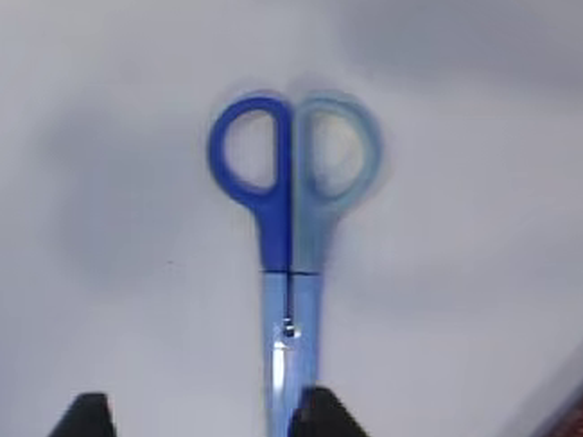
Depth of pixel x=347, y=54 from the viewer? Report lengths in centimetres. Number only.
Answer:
27.5
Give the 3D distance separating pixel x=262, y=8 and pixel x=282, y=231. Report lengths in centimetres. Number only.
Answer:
7.1
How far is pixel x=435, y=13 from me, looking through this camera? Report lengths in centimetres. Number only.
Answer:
27.0
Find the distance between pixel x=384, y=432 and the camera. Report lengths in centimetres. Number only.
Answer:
28.6
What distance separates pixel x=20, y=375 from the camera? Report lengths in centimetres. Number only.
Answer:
30.7
